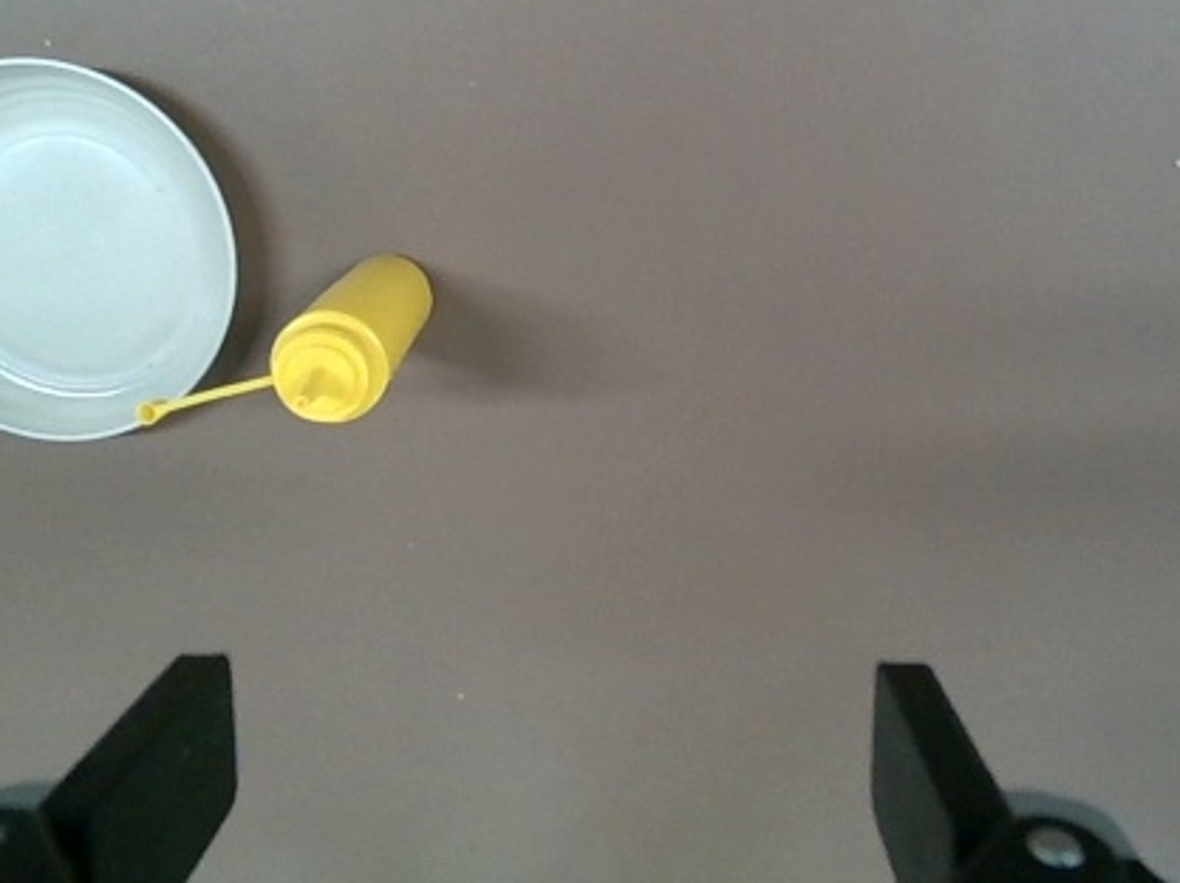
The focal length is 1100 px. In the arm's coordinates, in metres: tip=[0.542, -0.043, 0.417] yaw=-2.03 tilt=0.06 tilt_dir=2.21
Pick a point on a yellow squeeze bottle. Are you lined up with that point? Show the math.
Yellow squeeze bottle: at (352, 341)
Going straight down, the gripper lands at: (629, 265)
Gap right in the image ~ -0.106 m
Gap up in the image ~ -0.007 m
Image right, in the arm's axes = (cos(yaw), sin(yaw)) = (cos(-2.03), sin(-2.03)) = (-0.443, -0.896)
Image up, in the arm's axes = (-sin(yaw), cos(yaw)) = (0.896, -0.443)
Move = gap right * image right + gap up * image up = -0.106 * (-0.443, -0.896) + (-0.007) * (0.896, -0.443) = (0.041, 0.098) m
Goal = tip + move = (0.542, -0.043) + (0.041, 0.098) = (0.583, 0.055) m
Length of the move = sqrt(0.041**2 + 0.098**2) = 0.106 m
Lined up (within 0.02 m)? 0.106 >= 0.02, so no
